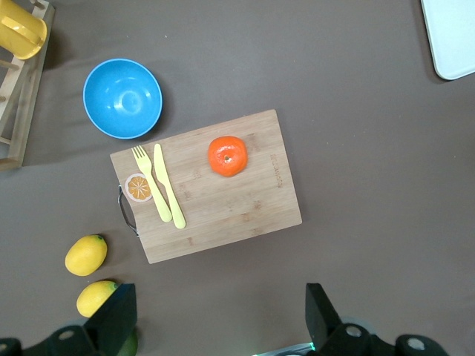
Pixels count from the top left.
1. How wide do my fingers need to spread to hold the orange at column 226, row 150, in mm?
Approx. 69 mm
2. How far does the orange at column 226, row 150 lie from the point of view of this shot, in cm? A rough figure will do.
Approx. 50 cm
